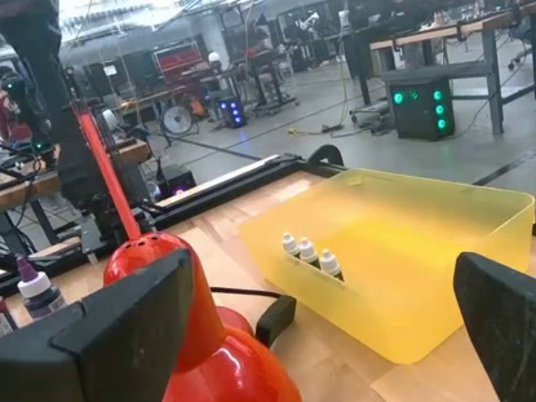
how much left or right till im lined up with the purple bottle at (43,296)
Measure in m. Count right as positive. -0.263
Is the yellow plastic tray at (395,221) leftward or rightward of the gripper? right
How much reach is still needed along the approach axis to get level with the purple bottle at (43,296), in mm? 274
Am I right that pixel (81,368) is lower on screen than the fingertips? yes
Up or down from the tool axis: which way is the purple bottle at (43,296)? down
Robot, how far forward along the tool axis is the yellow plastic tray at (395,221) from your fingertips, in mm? 380
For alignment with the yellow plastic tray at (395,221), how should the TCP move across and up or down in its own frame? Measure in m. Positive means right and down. 0.121, 0.138
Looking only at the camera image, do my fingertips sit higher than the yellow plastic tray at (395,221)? no
